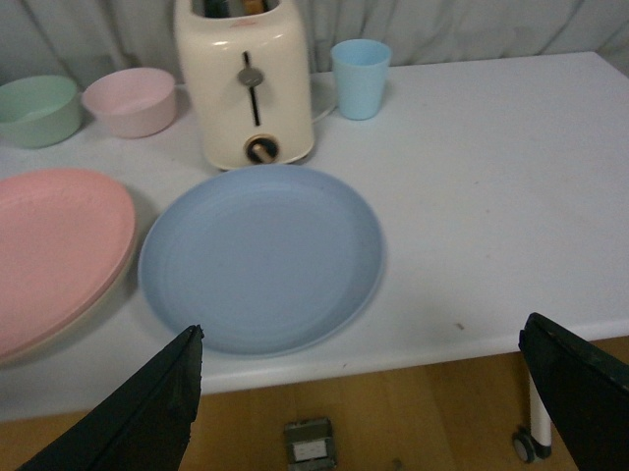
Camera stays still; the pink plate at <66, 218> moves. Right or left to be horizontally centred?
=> right
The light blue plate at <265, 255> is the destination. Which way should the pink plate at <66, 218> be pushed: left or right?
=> right
